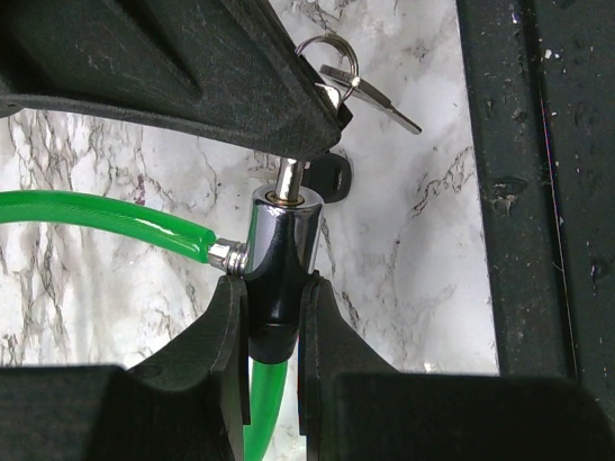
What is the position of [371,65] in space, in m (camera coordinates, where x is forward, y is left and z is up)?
(0.230, -0.033, 0.086)

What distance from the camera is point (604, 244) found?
0.187 meters

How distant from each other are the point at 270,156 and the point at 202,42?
0.490 ft

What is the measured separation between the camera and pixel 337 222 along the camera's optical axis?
0.770ft

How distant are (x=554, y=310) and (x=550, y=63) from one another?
11.1 centimetres

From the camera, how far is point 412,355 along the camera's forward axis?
217 mm

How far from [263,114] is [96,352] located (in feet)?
0.866

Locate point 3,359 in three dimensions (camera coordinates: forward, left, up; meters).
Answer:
(0.347, 0.245, -0.104)

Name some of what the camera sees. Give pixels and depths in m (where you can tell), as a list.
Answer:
- spare silver key [382,100]
- ring [332,55]
- cylinder [283,246]: 0.125 m

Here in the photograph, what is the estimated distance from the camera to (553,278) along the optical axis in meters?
0.198

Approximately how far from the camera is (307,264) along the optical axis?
5.16 inches

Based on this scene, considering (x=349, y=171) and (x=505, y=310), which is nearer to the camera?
(x=505, y=310)

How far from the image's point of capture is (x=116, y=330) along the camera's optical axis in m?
0.297

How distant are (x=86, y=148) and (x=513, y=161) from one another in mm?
280

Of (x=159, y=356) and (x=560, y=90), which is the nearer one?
(x=159, y=356)

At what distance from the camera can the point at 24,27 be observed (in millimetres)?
106

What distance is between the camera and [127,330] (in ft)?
0.963
